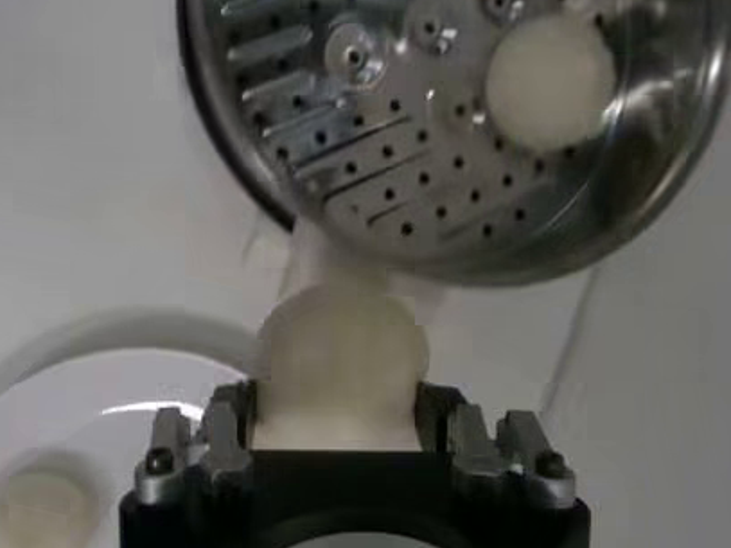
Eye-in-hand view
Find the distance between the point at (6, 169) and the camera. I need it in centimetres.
40.6
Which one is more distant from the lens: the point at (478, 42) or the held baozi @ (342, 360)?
point at (478, 42)
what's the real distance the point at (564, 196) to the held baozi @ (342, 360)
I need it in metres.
0.224
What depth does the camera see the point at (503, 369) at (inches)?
21.7
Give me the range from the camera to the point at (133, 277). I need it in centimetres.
44.0
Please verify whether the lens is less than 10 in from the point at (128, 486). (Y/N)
N
